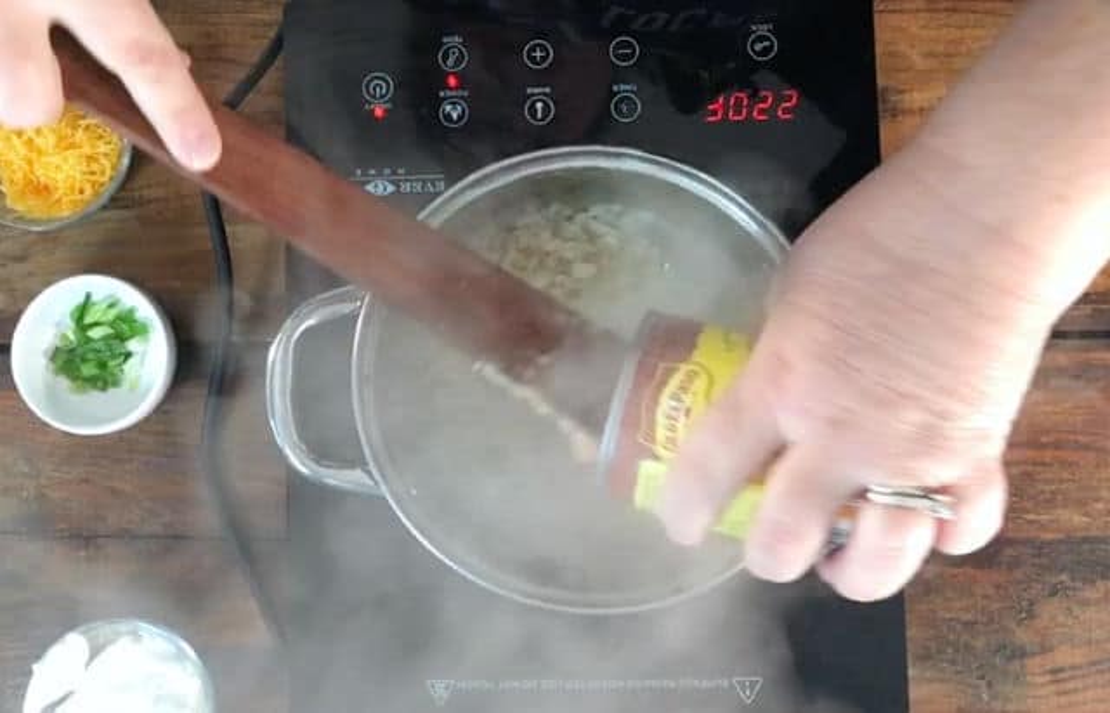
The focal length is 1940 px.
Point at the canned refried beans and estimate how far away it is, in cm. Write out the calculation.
Position in the image: (670, 410)
Opposite edges: (651, 510), (684, 318)
Apparent size = √((684 - 651)² + (510 - 318)²) = 195 px
Physical size ≈ 7.7 cm
Distance = focal length · physical size / apparent size = 1940 · 7.7 / 195 = 76.6 cm
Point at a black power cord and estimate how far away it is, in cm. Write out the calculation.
Position in the image: (222, 365)
Opposite edges: (280, 26), (280, 641)
Apparent size = 641 - 26 = 615 px
Physical size ≈ 29.3 cm
Distance = focal length · physical size / apparent size = 1940 · 29.3 / 615 = 92.4 cm
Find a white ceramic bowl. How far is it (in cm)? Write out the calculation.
Position in the image: (59, 389)
Opposite edges: (14, 333), (169, 387)
Apparent size = √((169 - 14)² + (387 - 333)²) = 164 px
Physical size ≈ 7.8 cm
Distance = focal length · physical size / apparent size = 1940 · 7.8 / 164 = 92.3 cm
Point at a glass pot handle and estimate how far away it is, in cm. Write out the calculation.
Position in the image: (285, 394)
Opposite edges: (302, 304), (316, 481)
Apparent size = √((316 - 302)² + (481 - 304)²) = 178 px
Physical size ≈ 7.9 cm
Distance = focal length · physical size / apparent size = 1940 · 7.9 / 178 = 86.1 cm
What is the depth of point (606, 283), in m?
0.89
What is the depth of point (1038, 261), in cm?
72.8
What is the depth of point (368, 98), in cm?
93.6
